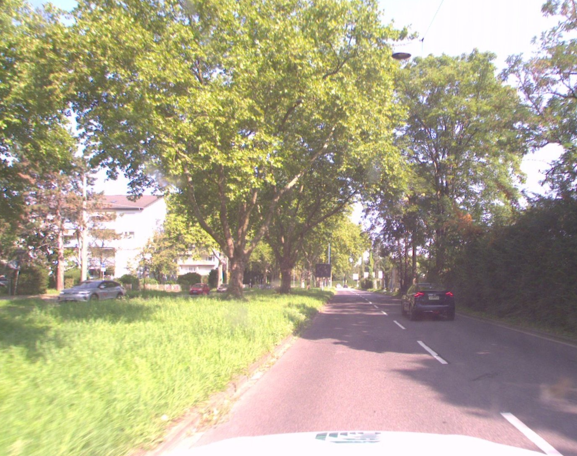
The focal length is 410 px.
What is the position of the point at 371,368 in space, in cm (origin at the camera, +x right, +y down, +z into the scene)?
(156, 259, 718)

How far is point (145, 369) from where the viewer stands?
18.0 feet

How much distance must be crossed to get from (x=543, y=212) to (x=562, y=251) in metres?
1.25

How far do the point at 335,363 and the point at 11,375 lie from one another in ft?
16.5

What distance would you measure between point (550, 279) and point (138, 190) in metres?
23.5

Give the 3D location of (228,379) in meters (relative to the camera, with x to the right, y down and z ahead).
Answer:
(-0.86, 2.24, 6.01)

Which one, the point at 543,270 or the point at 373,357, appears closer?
the point at 373,357

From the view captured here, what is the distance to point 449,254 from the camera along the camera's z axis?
964 inches

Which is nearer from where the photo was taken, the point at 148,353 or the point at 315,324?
the point at 148,353

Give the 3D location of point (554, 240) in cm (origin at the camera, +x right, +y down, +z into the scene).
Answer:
(759, 33, 1066)

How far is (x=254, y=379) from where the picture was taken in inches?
261

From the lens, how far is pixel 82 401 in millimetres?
4138

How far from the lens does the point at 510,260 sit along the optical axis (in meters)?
13.1

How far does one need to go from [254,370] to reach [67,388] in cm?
342

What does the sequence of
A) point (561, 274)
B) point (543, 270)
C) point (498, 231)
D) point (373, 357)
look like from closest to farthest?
point (373, 357), point (561, 274), point (543, 270), point (498, 231)

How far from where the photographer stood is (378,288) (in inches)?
2766

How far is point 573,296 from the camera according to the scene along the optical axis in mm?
10192

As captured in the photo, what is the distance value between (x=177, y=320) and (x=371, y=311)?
13.0 meters

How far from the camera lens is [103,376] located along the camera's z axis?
16.4ft

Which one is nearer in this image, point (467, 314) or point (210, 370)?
point (210, 370)

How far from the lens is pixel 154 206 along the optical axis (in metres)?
69.5

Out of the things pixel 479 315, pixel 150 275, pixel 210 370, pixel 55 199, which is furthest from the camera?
pixel 150 275

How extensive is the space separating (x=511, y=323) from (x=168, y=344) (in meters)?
11.5
